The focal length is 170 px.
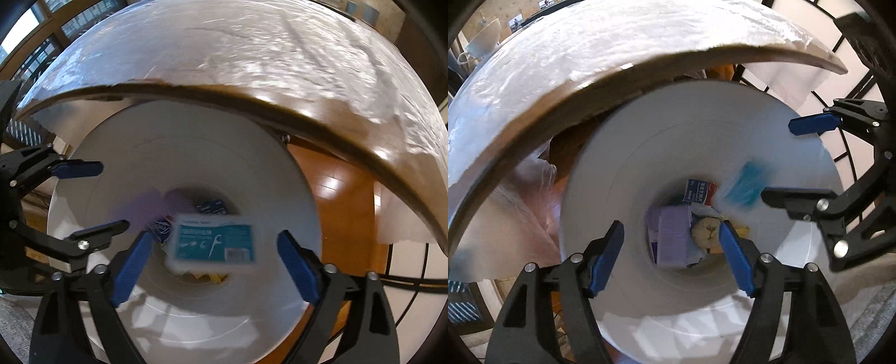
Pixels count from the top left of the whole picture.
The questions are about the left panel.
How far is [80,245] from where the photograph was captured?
0.194 feet

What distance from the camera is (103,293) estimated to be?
0.050 meters

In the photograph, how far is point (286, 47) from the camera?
6.7 cm

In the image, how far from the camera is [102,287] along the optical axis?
5.2 centimetres

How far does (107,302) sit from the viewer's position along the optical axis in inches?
1.83

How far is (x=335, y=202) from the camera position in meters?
0.607

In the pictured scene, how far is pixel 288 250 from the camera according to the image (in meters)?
0.088

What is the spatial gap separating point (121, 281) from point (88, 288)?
1.6 centimetres

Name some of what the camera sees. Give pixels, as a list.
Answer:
- tabletop (251, 50)
- floor (344, 202)

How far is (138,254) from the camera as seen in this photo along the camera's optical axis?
0.259 feet

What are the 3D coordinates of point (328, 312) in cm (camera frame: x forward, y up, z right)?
(4.1, -4.6, 4.1)

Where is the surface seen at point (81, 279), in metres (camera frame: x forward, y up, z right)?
(0.050, -0.039, -0.058)
